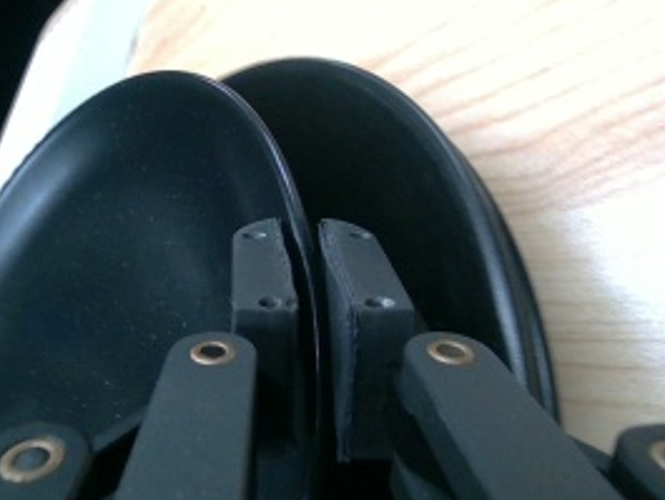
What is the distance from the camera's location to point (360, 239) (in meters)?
0.098

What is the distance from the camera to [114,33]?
417 millimetres

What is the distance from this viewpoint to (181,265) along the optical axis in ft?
0.570

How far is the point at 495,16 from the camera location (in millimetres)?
160

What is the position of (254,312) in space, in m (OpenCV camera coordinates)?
(-0.011, 0.009, 0.076)

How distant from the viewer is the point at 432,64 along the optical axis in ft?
0.555

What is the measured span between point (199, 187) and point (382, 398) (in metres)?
0.109

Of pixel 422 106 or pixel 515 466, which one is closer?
pixel 515 466

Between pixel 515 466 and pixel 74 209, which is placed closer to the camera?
pixel 515 466

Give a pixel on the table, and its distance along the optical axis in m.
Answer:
(628, 121), 0.125 m

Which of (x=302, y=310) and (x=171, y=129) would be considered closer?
(x=302, y=310)

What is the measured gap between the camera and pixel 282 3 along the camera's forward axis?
246 mm

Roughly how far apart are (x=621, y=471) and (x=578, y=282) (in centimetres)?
6.5

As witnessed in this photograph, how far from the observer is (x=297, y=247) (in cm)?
9.9

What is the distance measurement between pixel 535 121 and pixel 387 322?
8.5 cm

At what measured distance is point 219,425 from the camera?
5.7cm

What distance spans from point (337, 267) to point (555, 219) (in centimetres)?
6.2

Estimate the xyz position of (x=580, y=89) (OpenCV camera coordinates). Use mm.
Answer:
(57, -38, 135)
